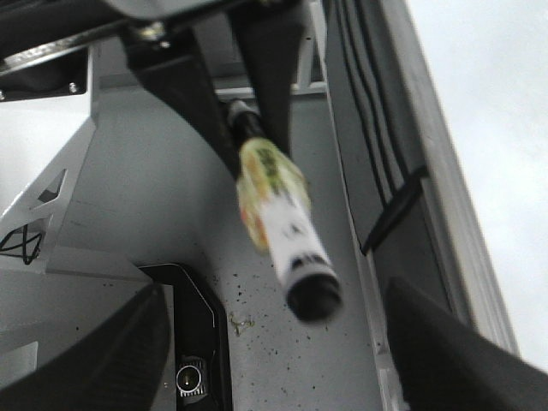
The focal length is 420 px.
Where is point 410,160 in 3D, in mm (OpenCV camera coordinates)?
(133, -36, 421)

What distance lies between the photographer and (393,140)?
458mm

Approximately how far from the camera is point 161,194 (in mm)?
1167

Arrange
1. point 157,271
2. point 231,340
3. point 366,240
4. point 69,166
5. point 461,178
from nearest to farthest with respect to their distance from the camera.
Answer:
point 461,178, point 69,166, point 366,240, point 157,271, point 231,340

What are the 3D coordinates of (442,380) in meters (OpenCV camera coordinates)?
(0.031, 0.035, 0.079)

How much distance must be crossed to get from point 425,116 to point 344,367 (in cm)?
82.6

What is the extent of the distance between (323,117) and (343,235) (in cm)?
37.8

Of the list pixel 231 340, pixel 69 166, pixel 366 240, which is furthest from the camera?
pixel 231 340

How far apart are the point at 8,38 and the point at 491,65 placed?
259 millimetres

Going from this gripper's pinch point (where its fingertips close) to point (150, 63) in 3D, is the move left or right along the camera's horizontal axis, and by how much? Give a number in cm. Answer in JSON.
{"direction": "left", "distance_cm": 3.9}

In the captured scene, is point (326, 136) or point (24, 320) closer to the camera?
point (24, 320)

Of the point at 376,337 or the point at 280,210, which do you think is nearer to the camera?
the point at 280,210

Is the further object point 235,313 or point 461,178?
point 235,313

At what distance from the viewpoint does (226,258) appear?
3.583ft

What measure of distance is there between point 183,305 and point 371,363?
17.96 inches

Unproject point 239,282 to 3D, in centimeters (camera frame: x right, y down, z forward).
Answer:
(-9.7, 21.7, 106.5)

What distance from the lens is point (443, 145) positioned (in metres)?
0.28

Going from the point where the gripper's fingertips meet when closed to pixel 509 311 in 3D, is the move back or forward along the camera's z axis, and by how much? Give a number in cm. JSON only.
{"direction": "forward", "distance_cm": 11.7}

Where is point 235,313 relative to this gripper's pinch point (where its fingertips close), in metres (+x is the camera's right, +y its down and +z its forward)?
(-0.103, 0.256, 0.913)

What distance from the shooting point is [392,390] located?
582 millimetres

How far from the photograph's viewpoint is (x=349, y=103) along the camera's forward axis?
0.62m

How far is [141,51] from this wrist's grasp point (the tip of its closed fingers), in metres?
0.09

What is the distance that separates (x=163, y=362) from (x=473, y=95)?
252mm

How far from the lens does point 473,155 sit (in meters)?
0.27

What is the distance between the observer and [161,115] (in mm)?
1274

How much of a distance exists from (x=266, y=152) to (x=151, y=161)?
1.12 metres

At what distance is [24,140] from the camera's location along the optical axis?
423 millimetres
